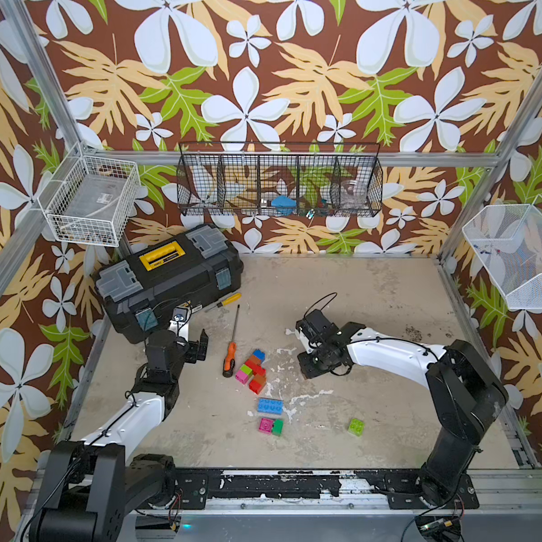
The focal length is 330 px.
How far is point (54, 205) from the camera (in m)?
0.789
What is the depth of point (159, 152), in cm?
95.0
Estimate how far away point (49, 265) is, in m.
0.841
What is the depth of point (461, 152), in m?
0.948
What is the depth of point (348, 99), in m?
0.836
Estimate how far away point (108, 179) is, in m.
0.949
